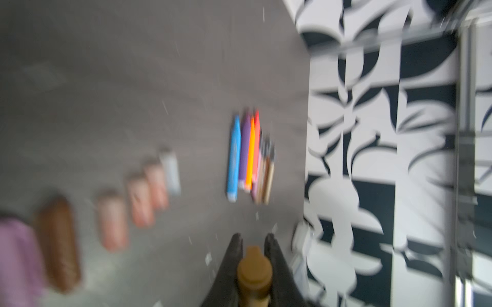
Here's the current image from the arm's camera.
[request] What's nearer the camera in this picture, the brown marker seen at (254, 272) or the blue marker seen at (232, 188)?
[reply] brown marker
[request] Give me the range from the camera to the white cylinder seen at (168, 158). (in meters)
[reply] 0.171
